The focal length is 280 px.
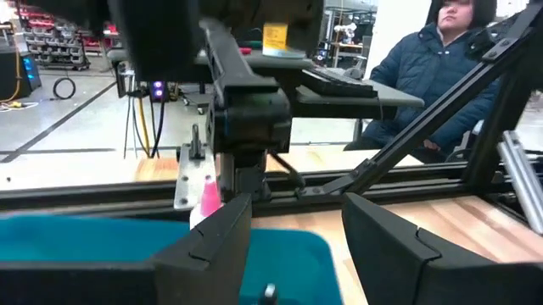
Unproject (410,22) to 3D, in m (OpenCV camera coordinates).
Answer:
(1.583, -1.543, 3.163)

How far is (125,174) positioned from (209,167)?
0.12 m

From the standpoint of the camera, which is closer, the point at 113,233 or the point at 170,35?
the point at 170,35

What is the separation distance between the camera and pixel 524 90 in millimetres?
357

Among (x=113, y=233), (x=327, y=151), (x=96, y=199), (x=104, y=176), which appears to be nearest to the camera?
(x=113, y=233)

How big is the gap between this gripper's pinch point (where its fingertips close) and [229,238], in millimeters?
45

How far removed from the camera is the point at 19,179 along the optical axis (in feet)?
1.18

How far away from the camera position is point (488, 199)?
1.355 ft

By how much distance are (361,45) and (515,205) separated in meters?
4.46

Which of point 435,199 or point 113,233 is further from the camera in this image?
point 435,199

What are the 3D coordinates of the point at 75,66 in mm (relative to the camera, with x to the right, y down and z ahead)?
(-3277, -1460, 4476)

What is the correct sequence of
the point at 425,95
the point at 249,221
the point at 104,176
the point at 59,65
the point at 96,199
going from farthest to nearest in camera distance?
1. the point at 59,65
2. the point at 425,95
3. the point at 104,176
4. the point at 96,199
5. the point at 249,221

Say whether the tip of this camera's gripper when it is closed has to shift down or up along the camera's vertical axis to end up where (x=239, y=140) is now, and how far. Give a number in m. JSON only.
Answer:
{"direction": "up", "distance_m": 0.034}

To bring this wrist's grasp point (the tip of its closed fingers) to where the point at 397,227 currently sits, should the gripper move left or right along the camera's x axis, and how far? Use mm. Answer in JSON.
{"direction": "right", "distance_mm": 24}

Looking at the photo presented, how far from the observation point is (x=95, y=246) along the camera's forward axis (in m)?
0.22

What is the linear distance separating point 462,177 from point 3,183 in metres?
0.64

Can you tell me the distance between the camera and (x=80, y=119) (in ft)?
9.55

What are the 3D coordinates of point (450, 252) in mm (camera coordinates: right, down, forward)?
(40, 22, 61)

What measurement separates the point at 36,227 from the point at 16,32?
5341mm

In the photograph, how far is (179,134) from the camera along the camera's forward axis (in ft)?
8.85

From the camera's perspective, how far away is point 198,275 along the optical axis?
50 millimetres

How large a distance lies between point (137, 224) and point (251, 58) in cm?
51.5

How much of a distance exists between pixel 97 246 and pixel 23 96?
4296mm

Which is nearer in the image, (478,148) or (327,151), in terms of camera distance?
(478,148)

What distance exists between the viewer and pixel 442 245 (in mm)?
65

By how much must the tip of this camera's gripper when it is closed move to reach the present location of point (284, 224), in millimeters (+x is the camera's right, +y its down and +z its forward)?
(3, 64, 218)

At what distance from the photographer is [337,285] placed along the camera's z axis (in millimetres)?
176
